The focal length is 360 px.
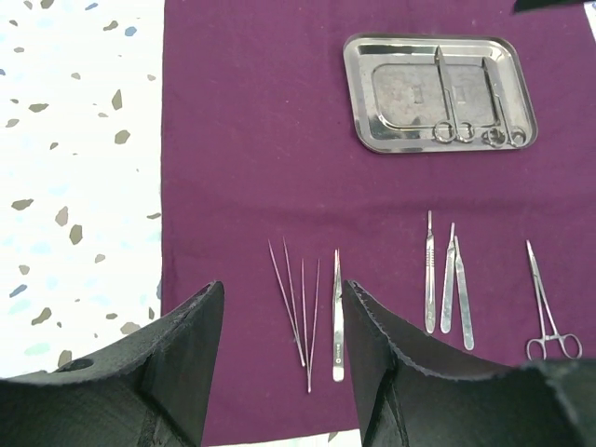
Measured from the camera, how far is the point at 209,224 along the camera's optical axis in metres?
0.377

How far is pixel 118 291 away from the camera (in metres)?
0.348

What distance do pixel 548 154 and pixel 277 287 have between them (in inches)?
15.43

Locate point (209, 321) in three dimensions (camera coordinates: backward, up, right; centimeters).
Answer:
(-12.2, -3.2, -3.2)

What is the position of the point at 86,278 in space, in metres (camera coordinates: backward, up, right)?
(-0.346, -0.050, -0.210)

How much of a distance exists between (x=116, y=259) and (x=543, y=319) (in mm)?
466

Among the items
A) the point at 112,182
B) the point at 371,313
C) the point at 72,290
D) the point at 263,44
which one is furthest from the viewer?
the point at 263,44

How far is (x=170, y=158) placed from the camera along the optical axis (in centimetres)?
38.8

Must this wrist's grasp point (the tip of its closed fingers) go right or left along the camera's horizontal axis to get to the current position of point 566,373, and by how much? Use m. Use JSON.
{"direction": "right", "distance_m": 0.032}

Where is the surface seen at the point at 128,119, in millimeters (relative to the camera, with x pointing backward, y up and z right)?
(-392, 116, -190)

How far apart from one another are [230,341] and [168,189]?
16.8 cm

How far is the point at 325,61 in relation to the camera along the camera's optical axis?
0.449 metres

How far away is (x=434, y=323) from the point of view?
38.9 cm

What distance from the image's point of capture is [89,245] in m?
0.354

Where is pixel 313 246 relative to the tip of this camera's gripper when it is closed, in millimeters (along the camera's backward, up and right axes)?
(-240, 3, 18)

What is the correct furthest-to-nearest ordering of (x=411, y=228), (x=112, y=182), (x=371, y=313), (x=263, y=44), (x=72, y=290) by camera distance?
(x=263, y=44) → (x=411, y=228) → (x=112, y=182) → (x=72, y=290) → (x=371, y=313)

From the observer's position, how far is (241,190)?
1.282 ft

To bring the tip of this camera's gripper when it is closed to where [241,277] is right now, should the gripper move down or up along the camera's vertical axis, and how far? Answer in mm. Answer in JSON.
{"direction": "down", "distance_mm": 28}

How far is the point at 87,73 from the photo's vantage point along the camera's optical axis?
397mm

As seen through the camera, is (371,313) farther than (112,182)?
No

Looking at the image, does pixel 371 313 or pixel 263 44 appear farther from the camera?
pixel 263 44

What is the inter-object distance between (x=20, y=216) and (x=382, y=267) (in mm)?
369

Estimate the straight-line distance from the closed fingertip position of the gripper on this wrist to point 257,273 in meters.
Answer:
0.228

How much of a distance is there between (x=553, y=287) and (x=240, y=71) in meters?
0.447

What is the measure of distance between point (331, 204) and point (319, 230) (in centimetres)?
3.3

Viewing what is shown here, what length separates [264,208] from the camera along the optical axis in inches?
15.35

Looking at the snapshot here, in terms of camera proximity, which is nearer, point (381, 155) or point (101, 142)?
point (101, 142)
